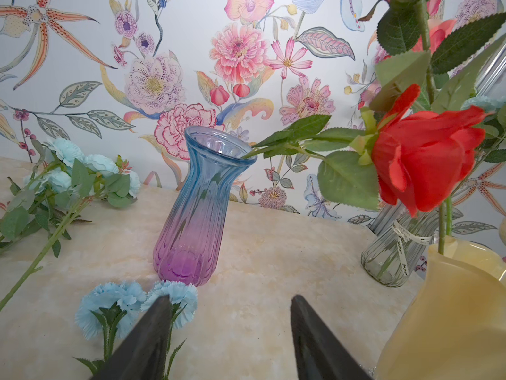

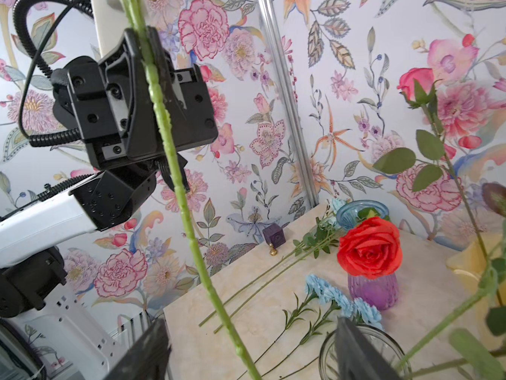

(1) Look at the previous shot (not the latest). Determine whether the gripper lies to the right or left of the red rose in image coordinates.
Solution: left
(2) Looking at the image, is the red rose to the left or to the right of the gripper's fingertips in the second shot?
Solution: right
